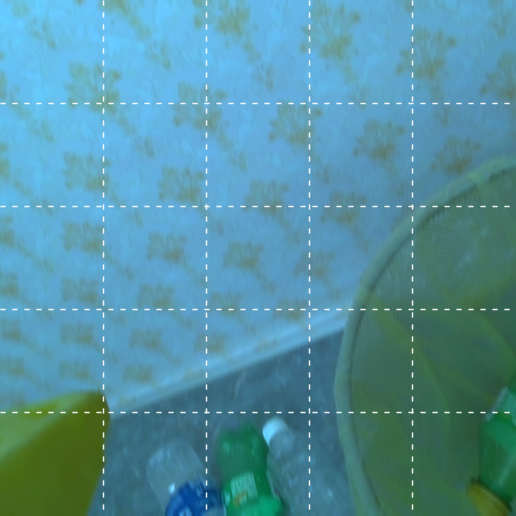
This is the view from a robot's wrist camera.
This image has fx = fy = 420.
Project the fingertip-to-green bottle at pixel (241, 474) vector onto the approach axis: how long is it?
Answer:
24 centimeters
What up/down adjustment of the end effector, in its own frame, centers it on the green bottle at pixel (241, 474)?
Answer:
Down 35 centimeters
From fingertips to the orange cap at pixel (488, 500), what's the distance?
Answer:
28 centimeters
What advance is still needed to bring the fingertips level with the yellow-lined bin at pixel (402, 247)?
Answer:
17 centimeters
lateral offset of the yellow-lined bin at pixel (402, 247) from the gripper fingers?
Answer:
Right 5 centimeters
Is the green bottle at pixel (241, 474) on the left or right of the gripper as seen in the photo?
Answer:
Left
